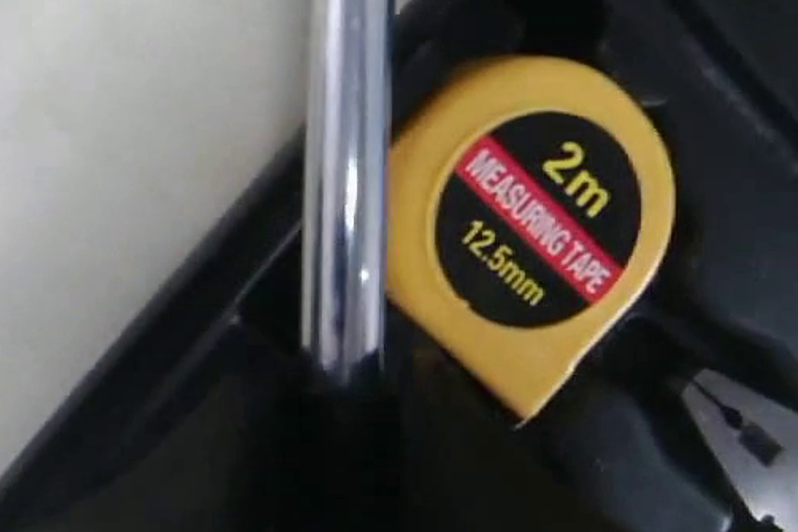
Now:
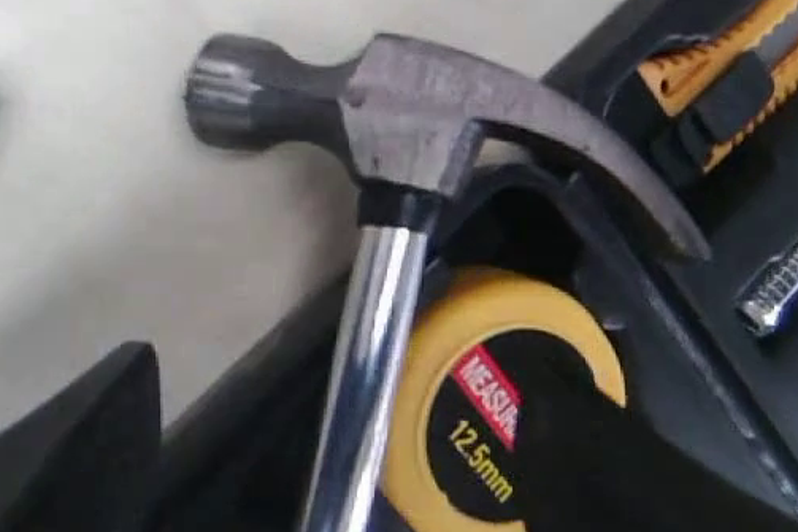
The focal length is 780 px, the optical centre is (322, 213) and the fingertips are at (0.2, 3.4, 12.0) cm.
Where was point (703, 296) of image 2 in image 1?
[772, 59]
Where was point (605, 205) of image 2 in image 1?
out of view
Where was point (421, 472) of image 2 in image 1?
[436, 280]
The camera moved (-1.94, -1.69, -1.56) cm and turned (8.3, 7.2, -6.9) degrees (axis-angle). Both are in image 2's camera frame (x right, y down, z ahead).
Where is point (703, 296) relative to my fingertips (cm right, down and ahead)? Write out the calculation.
Same point in image 1: (772, 59)
Lens distortion: small
With the camera's turn undone = (772, 59) rotated by (-8.3, -7.2, 6.9) degrees = (652, 225)
Parallax in y = 225 − 296 = -71 px
Pixels from centre = 225 − 213 = 12 px
Depth = (focal length × move down − pixels from centre × move ahead) / parallax = (780 × (-1.69) − 12 × (-1.56)) / (-71) = (-1318.2 − (-18.72)) / (-71) = -1299.48 / (-71) = 18.3 cm
Right of the camera = (x − centre x) × depth / focal length = (703 − 322) × 18.3 / 780 = 8.9 cm
Down from the camera = (y − centre y) × depth / focal length = (296 − 213) × 18.3 / 780 = 1.9 cm
Offset = (right, down, depth) − fingertips = (8.9, 1.9, 18.3) − (0.2, 3.4, 12.0) = (8.7, -1.5, 6.3) cm
Between the fingers? no
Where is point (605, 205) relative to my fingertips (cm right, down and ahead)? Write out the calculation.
Same point in image 1: out of view, so can't triangulate
Depth by eye ≈ 17.1 cm
Right of the camera = (x − centre x) × depth / focal length = (605 − 322) × 17.1 / 780 = 6.2 cm
Down from the camera = (y − centre y) × depth / focal length = (205 − 213) × 17.1 / 780 = -0.2 cm
Offset = (right, down, depth) − fingertips = (6.2, -0.2, 17.1) − (0.2, 3.4, 12.0) = (6.0, -3.6, 5.1) cm
Between the fingers? no
